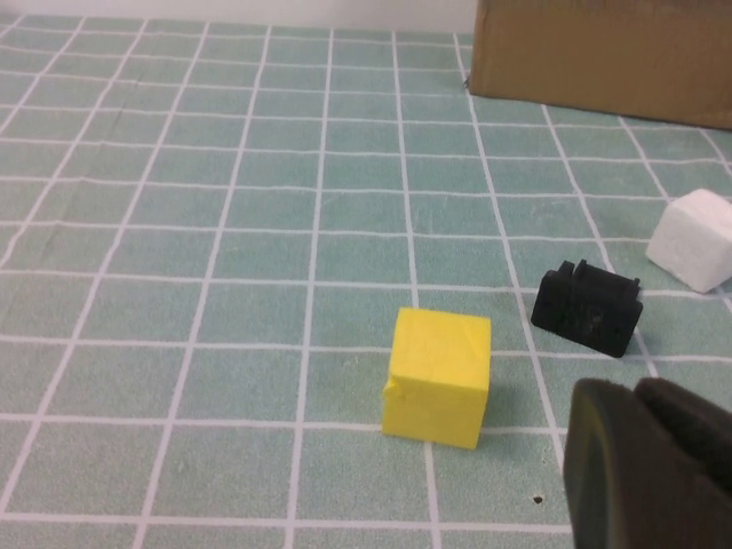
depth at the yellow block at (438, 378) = 23.7 centimetres
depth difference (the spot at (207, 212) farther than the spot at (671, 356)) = 6.8 centimetres
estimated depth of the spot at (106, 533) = 22.8 centimetres
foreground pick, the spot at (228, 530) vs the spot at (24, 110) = The spot at (228, 530)
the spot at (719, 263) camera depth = 31.3 centimetres
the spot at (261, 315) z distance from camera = 30.7 centimetres
